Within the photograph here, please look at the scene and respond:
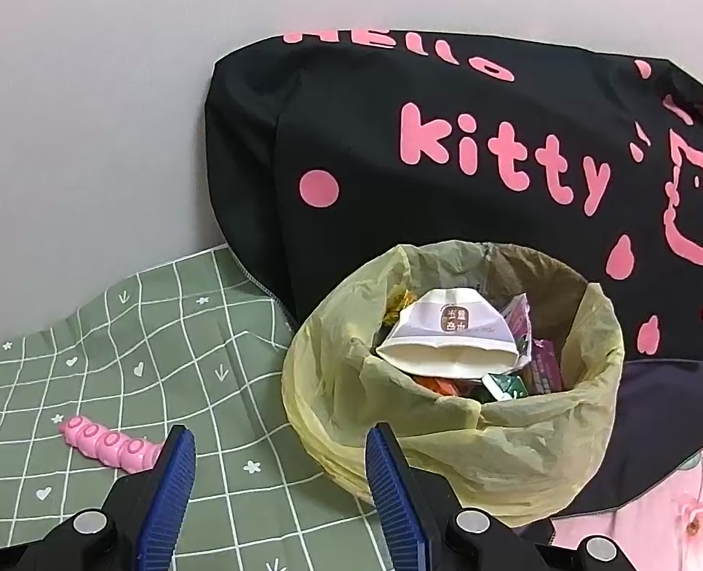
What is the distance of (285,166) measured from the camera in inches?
16.12

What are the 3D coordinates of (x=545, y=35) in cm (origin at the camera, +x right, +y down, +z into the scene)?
(29.6, -36.6, 54.4)

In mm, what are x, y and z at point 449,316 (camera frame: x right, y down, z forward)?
(79, 23, 357)

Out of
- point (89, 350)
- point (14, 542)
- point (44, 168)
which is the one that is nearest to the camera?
point (14, 542)

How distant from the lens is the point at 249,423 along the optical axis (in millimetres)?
371

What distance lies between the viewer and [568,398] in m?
0.238

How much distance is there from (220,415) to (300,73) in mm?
343

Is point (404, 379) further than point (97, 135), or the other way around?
point (97, 135)

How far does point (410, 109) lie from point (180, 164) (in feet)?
0.826

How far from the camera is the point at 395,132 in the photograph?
41.8cm

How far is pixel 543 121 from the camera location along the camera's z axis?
17.79 inches

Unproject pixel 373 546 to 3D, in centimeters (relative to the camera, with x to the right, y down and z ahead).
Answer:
(2.1, 18.2, 28.0)

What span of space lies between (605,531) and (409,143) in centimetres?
48.3

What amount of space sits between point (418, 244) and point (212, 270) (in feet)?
0.742

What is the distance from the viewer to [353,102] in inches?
16.39

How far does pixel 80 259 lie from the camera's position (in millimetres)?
457

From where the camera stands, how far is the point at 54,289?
457 millimetres

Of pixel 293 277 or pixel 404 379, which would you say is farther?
pixel 293 277

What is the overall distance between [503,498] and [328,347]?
0.160m

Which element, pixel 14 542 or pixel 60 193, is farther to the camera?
pixel 60 193

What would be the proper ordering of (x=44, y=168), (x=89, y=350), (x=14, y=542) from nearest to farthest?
(x=14, y=542), (x=44, y=168), (x=89, y=350)

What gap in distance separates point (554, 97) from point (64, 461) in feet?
2.147

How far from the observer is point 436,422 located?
25.2 cm
